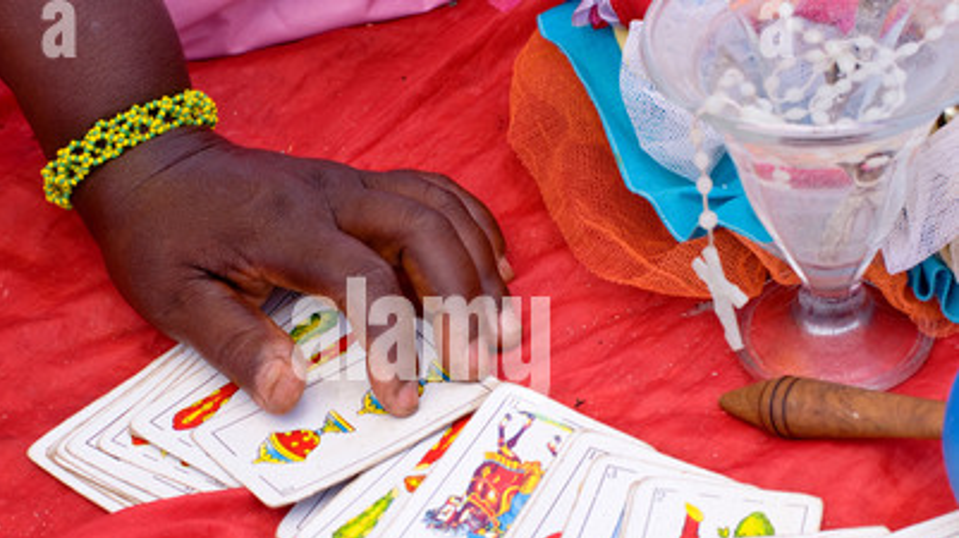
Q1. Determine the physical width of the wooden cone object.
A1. Something like 0.6 inches.

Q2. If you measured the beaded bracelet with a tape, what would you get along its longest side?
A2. Probably 2.6 inches.

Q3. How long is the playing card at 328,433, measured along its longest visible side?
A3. 3.6 inches, roughly.

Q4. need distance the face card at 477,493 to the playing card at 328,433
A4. roughly 2.3 inches

